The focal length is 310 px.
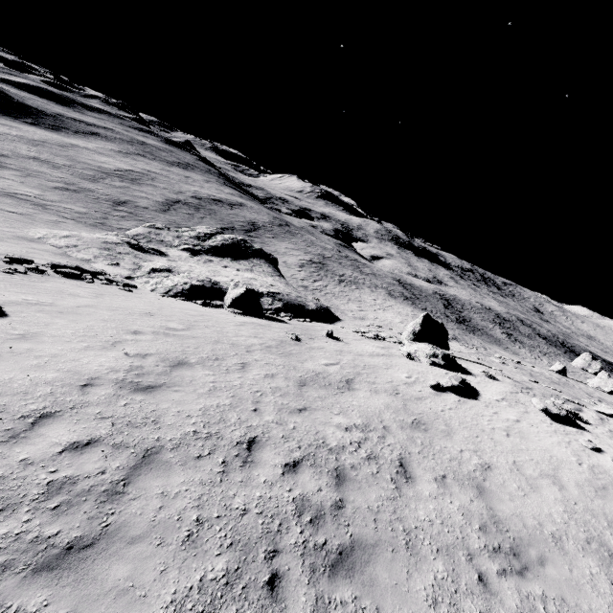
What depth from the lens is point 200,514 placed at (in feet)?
17.0

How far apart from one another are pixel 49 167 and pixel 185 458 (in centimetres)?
7475

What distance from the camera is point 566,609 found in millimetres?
5738

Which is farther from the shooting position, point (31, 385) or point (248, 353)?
point (248, 353)

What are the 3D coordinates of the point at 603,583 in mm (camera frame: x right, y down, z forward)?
(6318, 5891, 6512)

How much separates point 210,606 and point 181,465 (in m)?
2.40

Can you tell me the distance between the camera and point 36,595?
3.64 metres

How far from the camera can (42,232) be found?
26.5 meters

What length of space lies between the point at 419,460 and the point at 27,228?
35.4 meters

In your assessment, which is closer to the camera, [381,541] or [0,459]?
[0,459]

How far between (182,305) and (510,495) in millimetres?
17212

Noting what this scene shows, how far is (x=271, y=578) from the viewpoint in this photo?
4.64 m

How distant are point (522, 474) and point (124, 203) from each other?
212 feet

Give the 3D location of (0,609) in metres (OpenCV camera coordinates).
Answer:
(-3.43, 3.39, 3.43)

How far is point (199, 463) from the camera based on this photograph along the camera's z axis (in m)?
6.15

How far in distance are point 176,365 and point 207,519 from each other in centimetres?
536

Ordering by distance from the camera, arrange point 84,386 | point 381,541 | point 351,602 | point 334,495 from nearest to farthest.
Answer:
point 351,602 → point 381,541 → point 334,495 → point 84,386

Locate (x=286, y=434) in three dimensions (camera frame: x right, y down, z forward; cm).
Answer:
(-50, 327, 784)

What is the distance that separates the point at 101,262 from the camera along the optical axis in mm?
24328

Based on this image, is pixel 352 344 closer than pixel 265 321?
Yes

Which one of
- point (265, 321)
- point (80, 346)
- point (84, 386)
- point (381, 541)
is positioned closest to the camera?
point (381, 541)

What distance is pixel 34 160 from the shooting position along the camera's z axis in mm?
58125

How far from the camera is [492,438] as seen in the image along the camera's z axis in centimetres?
1070
